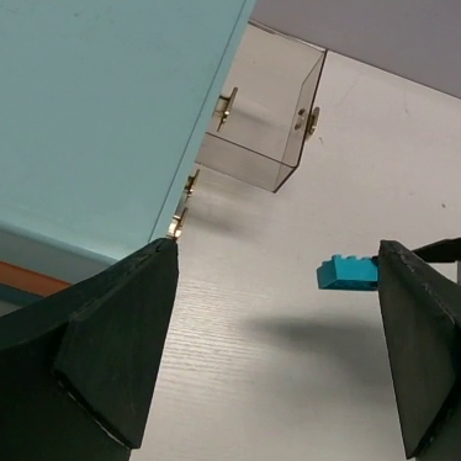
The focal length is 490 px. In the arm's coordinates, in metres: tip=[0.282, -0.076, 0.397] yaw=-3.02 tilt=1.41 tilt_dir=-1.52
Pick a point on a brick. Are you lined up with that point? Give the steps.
Brick: at (350, 271)
Spot straight below the gripper: (175, 345)
Offset right in the picture ≈ 0.148 m
Offset up in the picture ≈ 0.085 m
Picture right, in the arm's axes = (cos(yaw), sin(yaw)) = (cos(-3.02), sin(-3.02)) = (-0.993, -0.121)
Picture up, in the arm's axes = (-sin(yaw), cos(yaw)) = (0.121, -0.993)
Move = offset right × picture right + offset up × picture up = 0.148 × (-0.993, -0.121) + 0.085 × (0.121, -0.993) = (-0.137, -0.102) m
Goal = tip + move = (0.282, -0.076) + (-0.137, -0.102) = (0.145, -0.178) m
Distance to move = √((-0.137)² + (-0.102)²) = 0.171 m
Lined up (within 0.02 m)? 0.171 ≥ 0.02, so no
